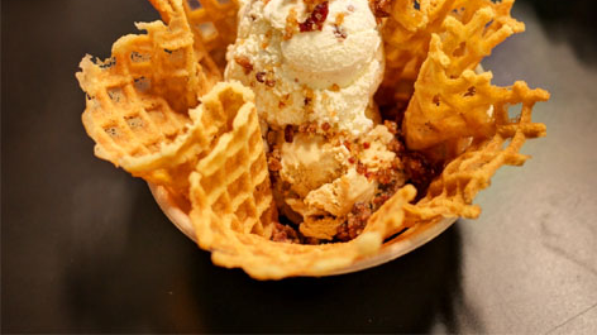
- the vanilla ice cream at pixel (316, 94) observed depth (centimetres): 32.7
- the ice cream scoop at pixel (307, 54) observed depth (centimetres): 31.8
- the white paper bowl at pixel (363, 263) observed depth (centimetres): 29.3
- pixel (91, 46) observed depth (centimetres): 41.8
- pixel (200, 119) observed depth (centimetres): 28.5
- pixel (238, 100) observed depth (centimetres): 29.8
